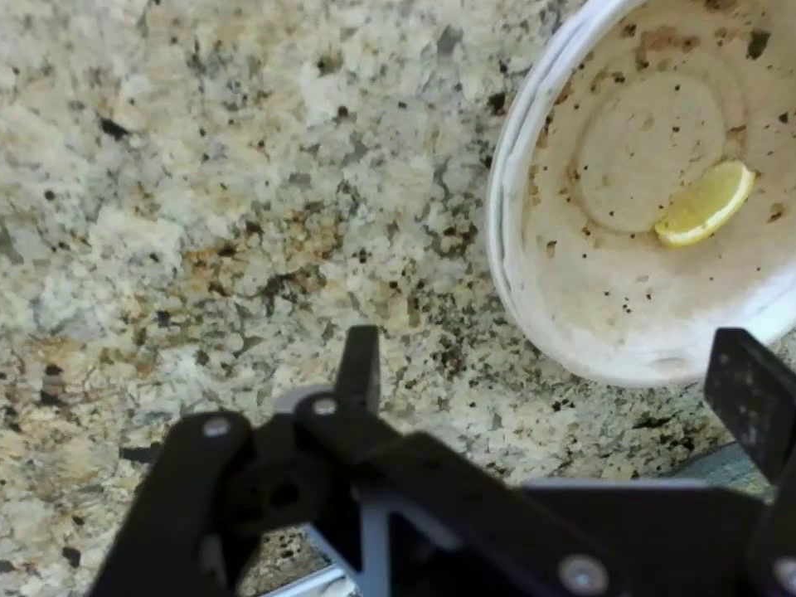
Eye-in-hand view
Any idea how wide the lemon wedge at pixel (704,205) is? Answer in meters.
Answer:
0.027
